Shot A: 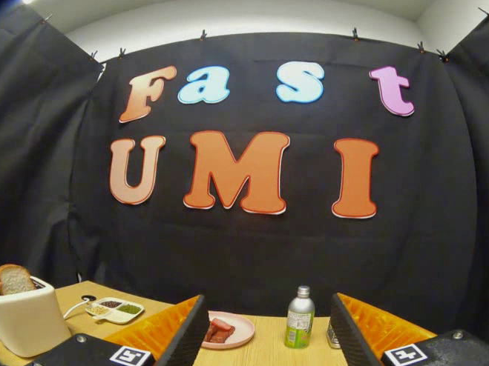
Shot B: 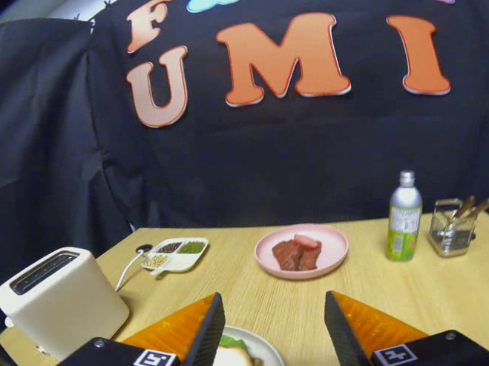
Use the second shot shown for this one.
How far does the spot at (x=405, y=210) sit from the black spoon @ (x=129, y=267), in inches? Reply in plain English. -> Roughly 25.5 in in a straight line.
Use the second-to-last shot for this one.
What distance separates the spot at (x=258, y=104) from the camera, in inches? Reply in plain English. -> 37.8 in, roughly.
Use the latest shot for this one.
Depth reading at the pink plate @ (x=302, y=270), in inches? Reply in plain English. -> Estimated at 17.0 in.
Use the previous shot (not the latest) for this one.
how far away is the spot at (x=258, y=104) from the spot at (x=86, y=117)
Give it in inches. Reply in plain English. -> Around 41.3 in, point to point.
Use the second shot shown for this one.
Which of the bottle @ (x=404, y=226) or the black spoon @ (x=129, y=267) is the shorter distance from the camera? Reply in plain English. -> The nearer one is the bottle.
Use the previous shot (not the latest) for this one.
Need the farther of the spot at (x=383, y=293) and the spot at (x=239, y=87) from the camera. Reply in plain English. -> The spot at (x=239, y=87) is the more distant one.
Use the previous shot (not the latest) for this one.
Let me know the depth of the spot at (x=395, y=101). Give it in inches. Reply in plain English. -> Its depth is about 34.2 in.
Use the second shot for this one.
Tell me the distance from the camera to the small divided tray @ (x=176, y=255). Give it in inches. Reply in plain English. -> It's roughly 22.8 in from the lens.
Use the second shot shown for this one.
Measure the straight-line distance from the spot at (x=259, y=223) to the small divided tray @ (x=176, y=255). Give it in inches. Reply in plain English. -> Best guess: 13.4 in.
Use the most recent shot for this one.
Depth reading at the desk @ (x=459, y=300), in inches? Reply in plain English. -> Roughly 9.1 in.
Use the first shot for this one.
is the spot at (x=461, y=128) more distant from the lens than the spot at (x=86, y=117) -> No
